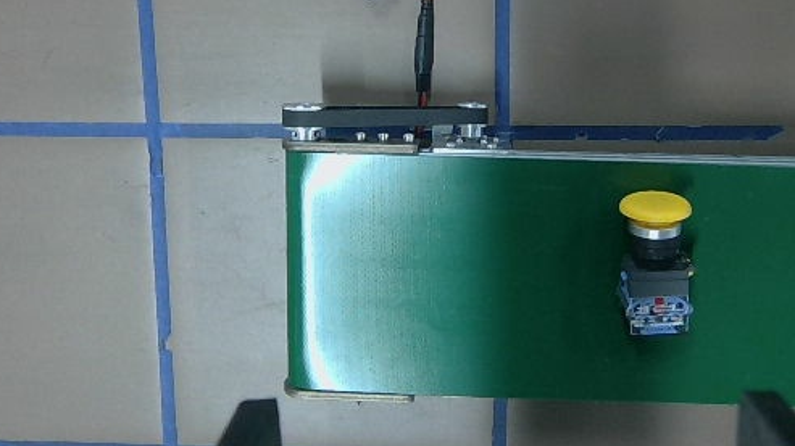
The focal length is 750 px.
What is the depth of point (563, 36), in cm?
49.5
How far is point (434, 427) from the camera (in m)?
0.539
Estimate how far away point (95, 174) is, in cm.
52.1
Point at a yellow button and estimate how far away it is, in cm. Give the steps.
Location: (650, 208)
Opposite edges: (620, 209), (690, 209)
Size in the image = 690 - 620 = 70 px
Real size ≈ 3.9 cm
Depth = focal length × real size / size in the image = 750 × 3.9 / 70 = 41.8 cm
